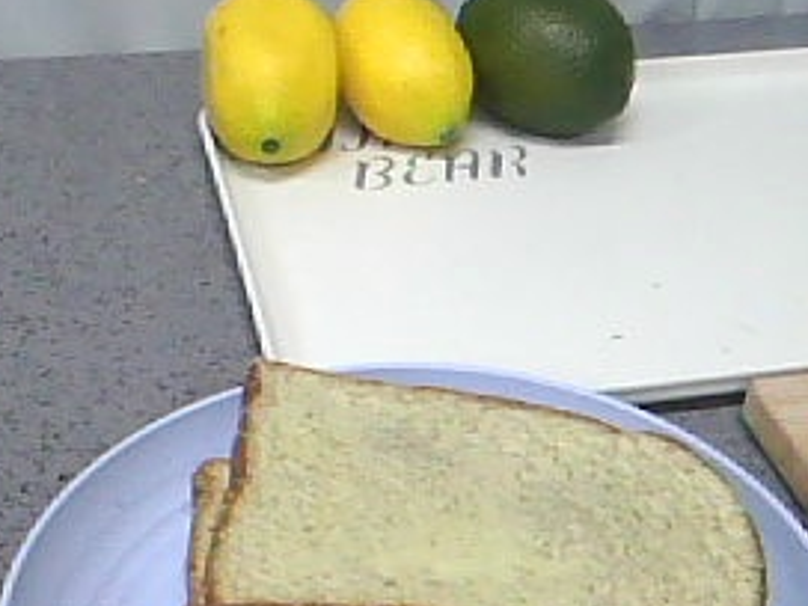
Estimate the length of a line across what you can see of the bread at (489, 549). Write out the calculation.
Real span ~ 13.7 cm
Opposite edges: (226, 508), (763, 593)
Span in pixels = sqrt((763 - 226)**2 + (593 - 508)**2) = 544 px
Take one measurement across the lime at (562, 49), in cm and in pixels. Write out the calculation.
Real span ~ 7.1 cm
Opposite edges: (475, 71), (631, 32)
Span in pixels = sqrt((631 - 475)**2 + (71 - 32)**2) = 161 px
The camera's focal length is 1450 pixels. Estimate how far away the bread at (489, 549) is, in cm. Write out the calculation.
Depth = focal length * real span / span in pixels = 1450 * 13.7 / 544 = 36.5 cm
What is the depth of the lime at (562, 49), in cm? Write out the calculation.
Depth = focal length * real span / span in pixels = 1450 * 7.1 / 161 = 63.9 cm
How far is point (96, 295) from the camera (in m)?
0.565
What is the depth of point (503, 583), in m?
0.357
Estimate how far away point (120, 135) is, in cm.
67.5
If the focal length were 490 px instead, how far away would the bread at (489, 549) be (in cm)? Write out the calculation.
Depth = focal length * real span / span in pixels = 490 * 13.7 / 544 = 12.3 cm
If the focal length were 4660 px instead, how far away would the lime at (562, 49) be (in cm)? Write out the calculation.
Depth = focal length * real span / span in pixels = 4660 * 7.1 / 161 = 205.5 cm
